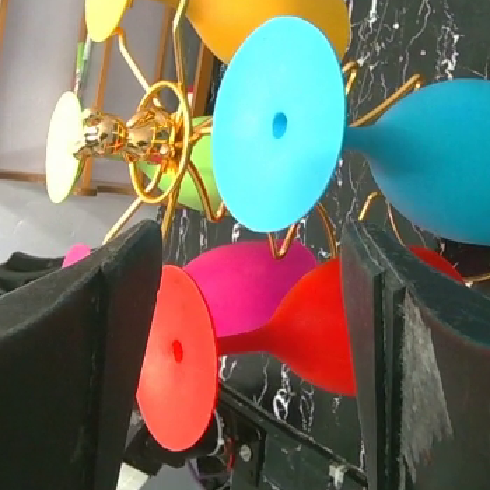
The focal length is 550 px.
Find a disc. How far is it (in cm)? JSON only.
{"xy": [277, 125], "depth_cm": 19.8}
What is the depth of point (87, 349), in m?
0.09
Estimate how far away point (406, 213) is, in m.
0.25
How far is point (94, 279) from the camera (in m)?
0.10
